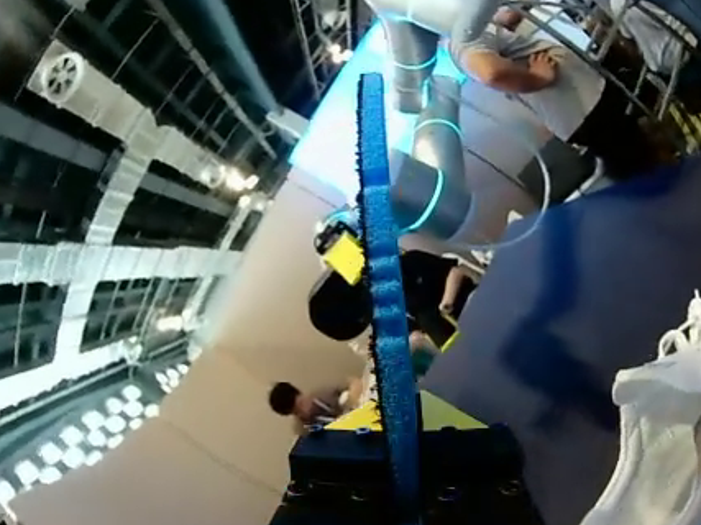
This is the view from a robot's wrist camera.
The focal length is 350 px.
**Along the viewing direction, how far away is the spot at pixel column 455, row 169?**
Approximately 1.6 ft.

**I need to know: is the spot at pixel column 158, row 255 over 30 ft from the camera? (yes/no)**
No.

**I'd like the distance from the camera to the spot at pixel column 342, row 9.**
Approximately 18.8 ft.

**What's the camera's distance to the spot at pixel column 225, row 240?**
Approximately 23.5 ft.

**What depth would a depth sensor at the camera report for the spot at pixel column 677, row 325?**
Approximately 0.8 ft.

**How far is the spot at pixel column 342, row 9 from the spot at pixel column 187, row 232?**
Approximately 17.9 ft.

